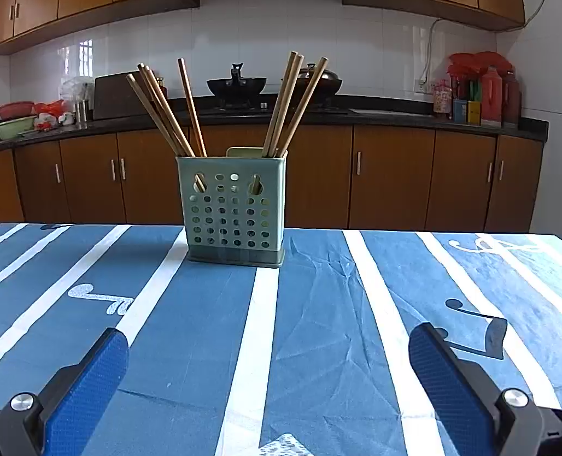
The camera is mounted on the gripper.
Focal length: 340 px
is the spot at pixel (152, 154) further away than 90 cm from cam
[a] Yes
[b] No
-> a
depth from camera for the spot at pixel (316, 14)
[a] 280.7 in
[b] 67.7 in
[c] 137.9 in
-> b
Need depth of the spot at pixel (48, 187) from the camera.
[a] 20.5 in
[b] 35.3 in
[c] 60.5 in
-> c
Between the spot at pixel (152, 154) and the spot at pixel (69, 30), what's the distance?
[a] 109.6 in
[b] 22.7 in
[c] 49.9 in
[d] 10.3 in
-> c
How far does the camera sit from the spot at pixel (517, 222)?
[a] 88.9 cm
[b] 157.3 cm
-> b
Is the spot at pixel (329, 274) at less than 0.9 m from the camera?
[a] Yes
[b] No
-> a
